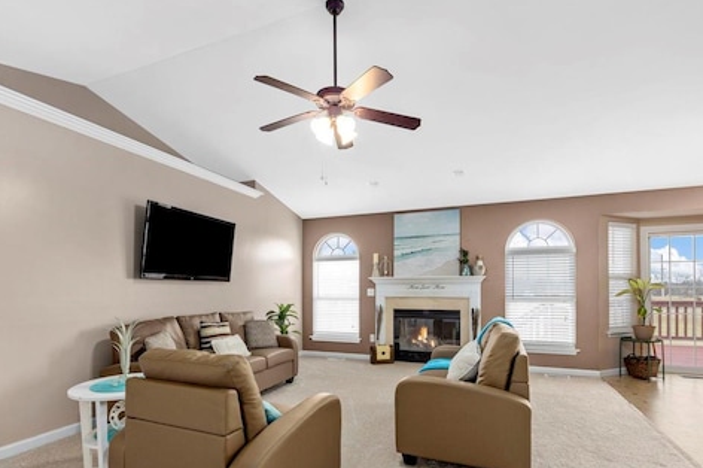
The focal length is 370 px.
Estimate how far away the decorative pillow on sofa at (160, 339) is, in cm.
353.5
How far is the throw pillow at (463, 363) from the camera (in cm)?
272.3
